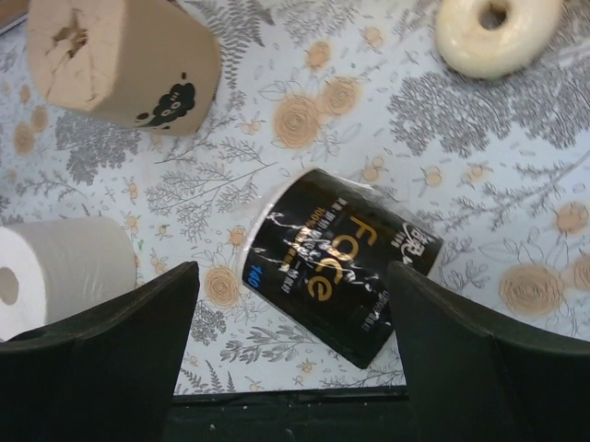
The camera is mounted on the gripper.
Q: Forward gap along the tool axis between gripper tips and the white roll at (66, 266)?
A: around 96 mm
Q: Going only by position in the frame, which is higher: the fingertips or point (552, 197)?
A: point (552, 197)
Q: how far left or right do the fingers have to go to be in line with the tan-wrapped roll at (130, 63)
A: 111 mm to the left
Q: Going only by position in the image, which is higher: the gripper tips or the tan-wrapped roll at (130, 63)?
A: the tan-wrapped roll at (130, 63)
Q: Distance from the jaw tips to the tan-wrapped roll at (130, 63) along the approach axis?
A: around 158 mm
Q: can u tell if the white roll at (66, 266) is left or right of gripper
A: left
